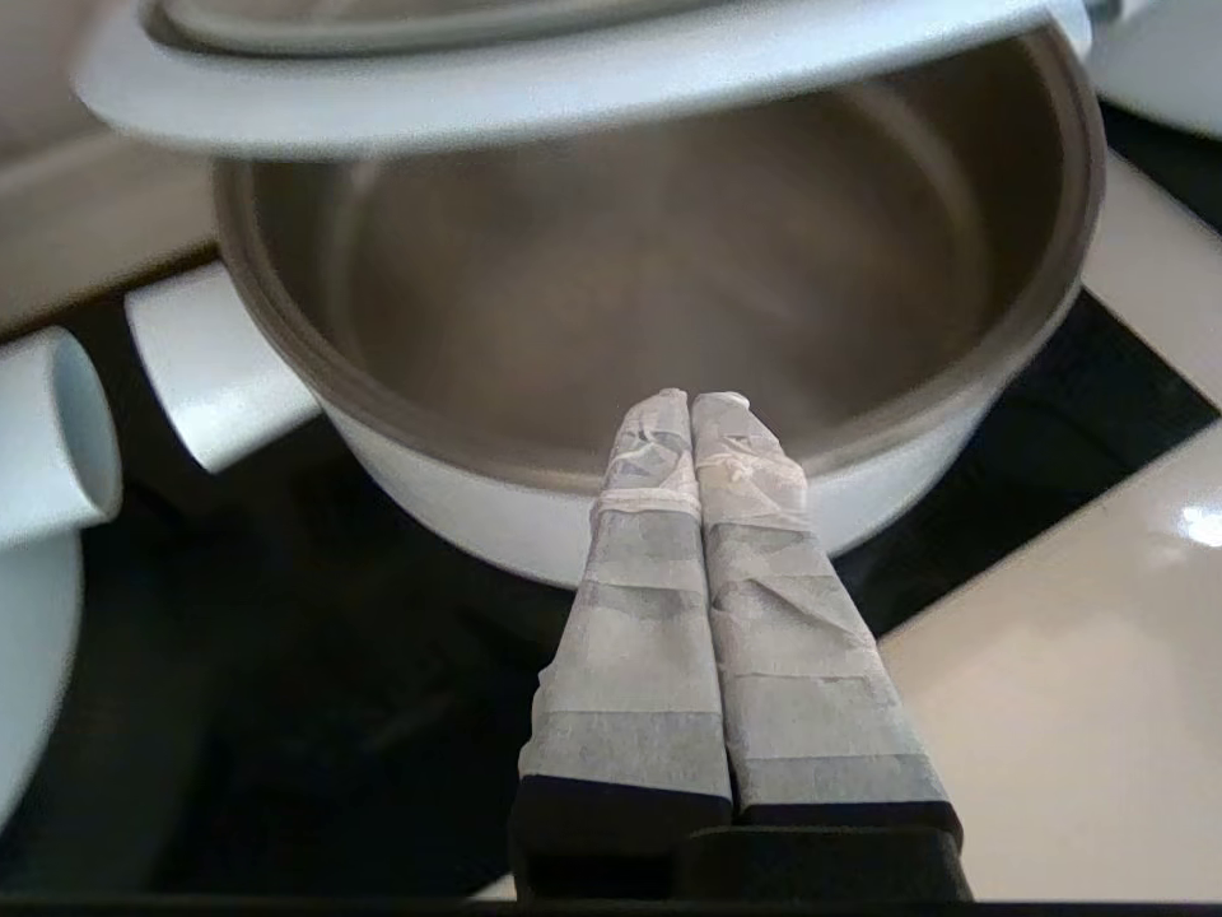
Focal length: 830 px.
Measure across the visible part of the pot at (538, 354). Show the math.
Actual size ≈ 29.9 cm
Edges: (168, 414), (1080, 267)
Size in pixels = sqrt((1080 - 168)^2 + (414 - 267)^2) = 924 px
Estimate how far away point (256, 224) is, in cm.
28.7
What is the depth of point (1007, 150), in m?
0.33
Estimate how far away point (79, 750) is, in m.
0.31
